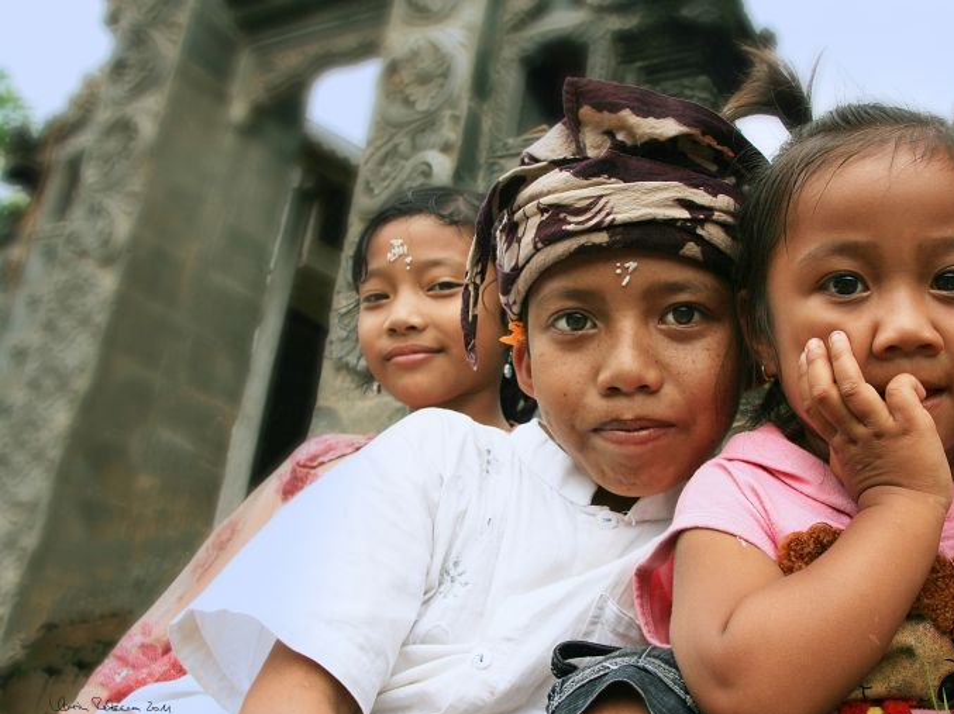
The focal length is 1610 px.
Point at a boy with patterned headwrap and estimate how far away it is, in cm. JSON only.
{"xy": [499, 507], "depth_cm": 115.7}
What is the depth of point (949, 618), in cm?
93.8
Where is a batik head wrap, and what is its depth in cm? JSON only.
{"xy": [612, 190], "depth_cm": 113.2}
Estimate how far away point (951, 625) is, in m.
0.937
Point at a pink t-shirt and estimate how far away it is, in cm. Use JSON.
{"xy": [812, 493], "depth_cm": 101.1}
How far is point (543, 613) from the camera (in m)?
1.082
